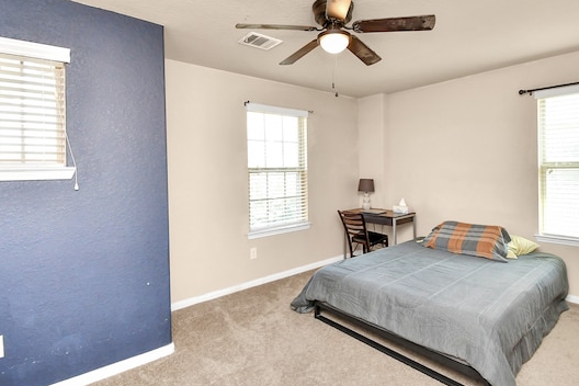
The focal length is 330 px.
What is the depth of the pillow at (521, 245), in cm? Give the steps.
Edges: (507, 246), (539, 246)
Physical size ≈ 32.1 cm
Size in pixels = 539 − 507 = 32 px
Distance from the camera = focal length × physical size / size in pixels = 330 × 32.1 / 32 = 331.0 cm
